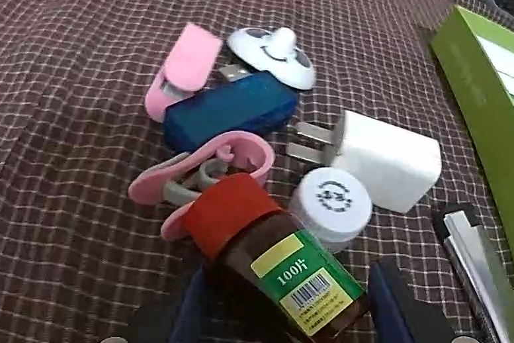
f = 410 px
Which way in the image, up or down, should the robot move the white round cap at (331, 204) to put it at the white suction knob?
up

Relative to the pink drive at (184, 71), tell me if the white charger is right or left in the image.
right

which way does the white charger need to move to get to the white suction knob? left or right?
left

